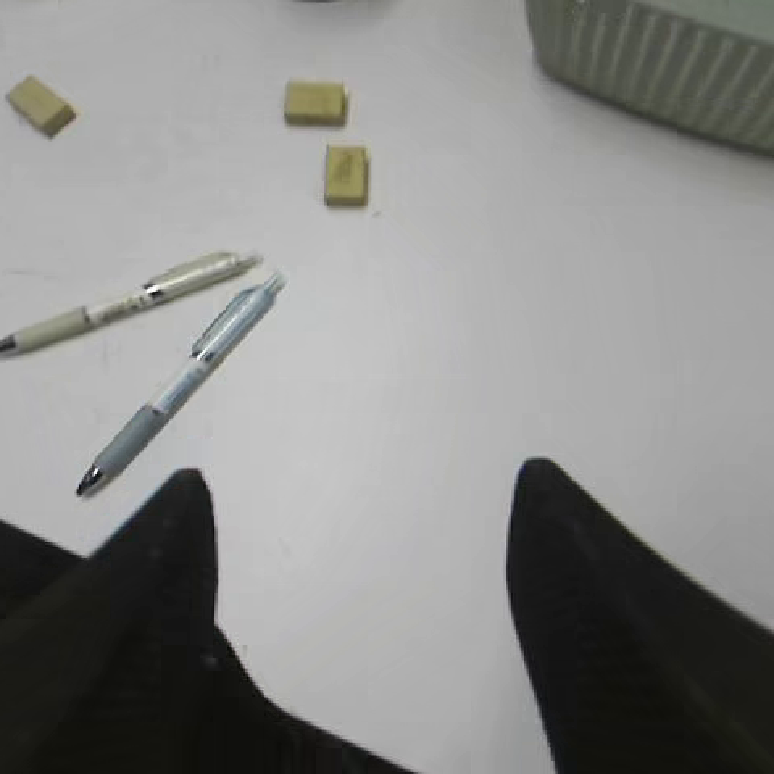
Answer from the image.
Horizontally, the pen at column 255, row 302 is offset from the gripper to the left.
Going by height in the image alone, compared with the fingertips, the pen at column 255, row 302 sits higher.
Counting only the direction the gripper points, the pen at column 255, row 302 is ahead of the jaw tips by 0.277m.
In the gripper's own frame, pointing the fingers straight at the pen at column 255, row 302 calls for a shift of 0.049m to the left and 0.067m down.
